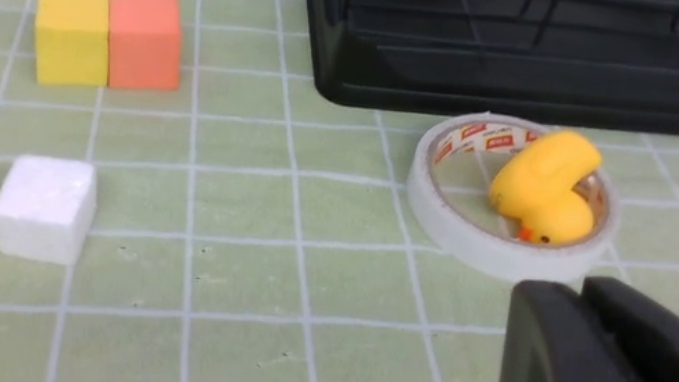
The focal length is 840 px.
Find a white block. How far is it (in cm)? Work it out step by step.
Position in the image: (45, 206)
Endpoints: (34, 259), (53, 157)
Apparent size = √((53 - 34)² + (259 - 157)²) = 104 px
Real size ≈ 4.4 cm
Distance = focal length × real size / apparent size = 840 × 4.4 / 104 = 35.5 cm
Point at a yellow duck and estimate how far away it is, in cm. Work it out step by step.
Position in the image: (543, 189)
Endpoints: (539, 242), (549, 134)
Apparent size = √((549 - 539)² + (242 - 134)²) = 108 px
Real size ≈ 5.1 cm
Distance = focal length × real size / apparent size = 840 × 5.1 / 108 = 39.7 cm
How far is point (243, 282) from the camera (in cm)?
36.2
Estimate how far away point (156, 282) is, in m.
0.358
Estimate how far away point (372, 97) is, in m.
0.460
